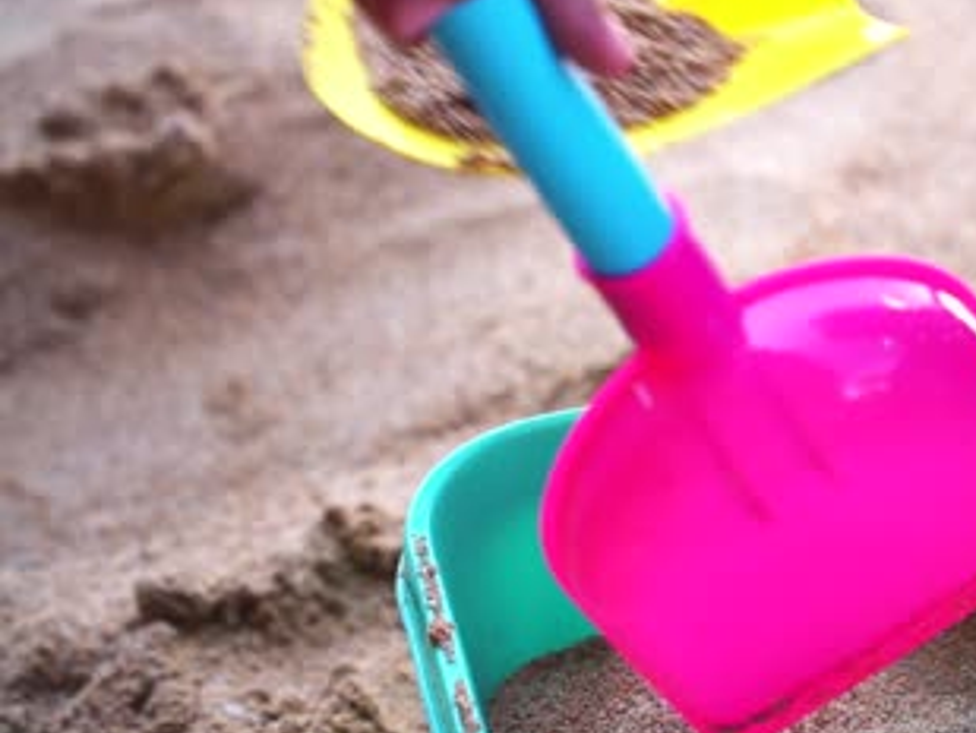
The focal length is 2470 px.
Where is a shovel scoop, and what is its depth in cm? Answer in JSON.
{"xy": [762, 434], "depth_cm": 67.7}
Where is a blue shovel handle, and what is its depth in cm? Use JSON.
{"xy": [557, 127], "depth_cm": 63.3}
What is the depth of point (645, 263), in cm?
65.1
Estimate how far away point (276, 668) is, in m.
0.89
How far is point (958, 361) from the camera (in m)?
0.69
